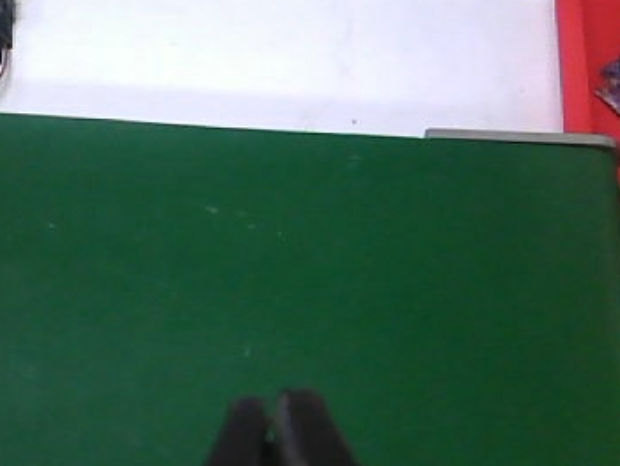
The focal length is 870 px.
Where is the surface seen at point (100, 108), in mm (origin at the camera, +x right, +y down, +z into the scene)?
(-108, -64, 443)

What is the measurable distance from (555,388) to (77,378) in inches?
6.53

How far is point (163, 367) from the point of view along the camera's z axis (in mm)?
306

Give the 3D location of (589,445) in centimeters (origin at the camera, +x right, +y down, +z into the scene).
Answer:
(9.3, 7.1, 29.8)

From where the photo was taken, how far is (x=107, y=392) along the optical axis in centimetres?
30.0

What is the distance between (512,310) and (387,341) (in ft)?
0.156

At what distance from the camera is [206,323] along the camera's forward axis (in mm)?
315

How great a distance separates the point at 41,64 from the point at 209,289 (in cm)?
20.3

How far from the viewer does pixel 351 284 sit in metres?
0.324

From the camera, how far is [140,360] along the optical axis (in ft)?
1.006

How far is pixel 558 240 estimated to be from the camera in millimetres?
336

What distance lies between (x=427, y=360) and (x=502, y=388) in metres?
0.027

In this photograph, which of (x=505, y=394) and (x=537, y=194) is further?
(x=537, y=194)

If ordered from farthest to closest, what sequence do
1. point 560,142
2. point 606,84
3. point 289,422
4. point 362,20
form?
point 362,20 → point 606,84 → point 560,142 → point 289,422

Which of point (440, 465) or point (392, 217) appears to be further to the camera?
point (392, 217)

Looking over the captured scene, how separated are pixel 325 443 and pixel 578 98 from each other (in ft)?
1.167

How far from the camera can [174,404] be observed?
0.982 ft

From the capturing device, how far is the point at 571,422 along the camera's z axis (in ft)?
0.988

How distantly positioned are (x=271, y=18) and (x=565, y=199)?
207 mm

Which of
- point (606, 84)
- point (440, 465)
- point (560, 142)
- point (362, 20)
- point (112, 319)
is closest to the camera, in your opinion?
point (440, 465)

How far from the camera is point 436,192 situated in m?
0.345

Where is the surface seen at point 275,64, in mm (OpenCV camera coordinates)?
(-18, -89, 461)

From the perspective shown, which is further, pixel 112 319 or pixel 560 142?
pixel 560 142
